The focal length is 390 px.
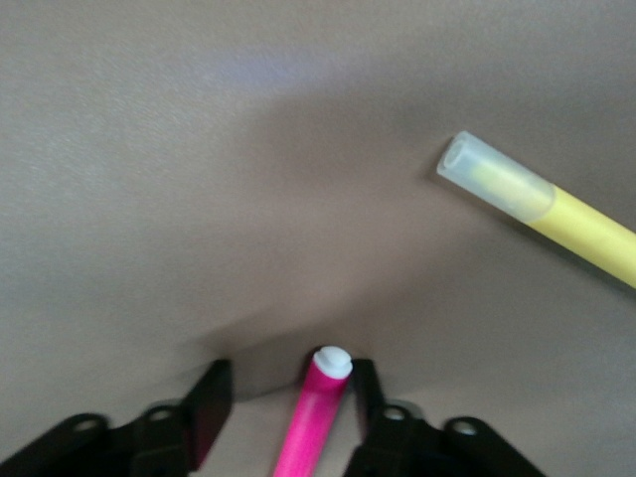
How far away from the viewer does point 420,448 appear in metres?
0.10

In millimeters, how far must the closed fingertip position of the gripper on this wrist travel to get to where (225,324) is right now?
41

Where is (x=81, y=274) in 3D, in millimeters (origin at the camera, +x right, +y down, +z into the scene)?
(-88, 13, 141)

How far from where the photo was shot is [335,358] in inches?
5.68

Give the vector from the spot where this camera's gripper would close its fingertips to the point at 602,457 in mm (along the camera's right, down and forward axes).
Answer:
(133, 34, 1)

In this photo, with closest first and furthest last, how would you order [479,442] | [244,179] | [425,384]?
[479,442]
[244,179]
[425,384]

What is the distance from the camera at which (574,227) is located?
0.417ft

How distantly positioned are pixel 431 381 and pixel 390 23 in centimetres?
13.1

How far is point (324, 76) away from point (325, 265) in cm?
6.4

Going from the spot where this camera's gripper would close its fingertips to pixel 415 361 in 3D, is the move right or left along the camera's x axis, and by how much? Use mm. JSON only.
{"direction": "right", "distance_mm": 48}

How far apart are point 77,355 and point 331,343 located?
100 millimetres

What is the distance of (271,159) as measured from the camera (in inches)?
5.09

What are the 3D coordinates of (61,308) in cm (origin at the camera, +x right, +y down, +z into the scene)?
(-9.8, 2.6, 14.4)

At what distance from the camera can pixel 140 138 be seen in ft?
0.42

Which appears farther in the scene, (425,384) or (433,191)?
(425,384)

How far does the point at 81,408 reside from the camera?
0.16 meters

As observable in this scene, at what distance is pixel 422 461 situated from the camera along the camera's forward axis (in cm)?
10.3

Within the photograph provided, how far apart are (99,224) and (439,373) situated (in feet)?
0.46

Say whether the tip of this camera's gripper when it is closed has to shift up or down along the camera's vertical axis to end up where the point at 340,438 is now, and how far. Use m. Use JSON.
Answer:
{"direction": "down", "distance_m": 0.024}

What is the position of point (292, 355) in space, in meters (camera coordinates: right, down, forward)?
(-0.011, 0.045, 0.151)

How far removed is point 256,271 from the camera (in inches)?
5.53

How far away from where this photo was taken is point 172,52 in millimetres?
120

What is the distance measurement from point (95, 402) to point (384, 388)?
0.12 metres

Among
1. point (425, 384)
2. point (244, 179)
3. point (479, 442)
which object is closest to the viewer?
point (479, 442)

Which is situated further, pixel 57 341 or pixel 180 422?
pixel 57 341

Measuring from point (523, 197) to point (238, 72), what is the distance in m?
0.10
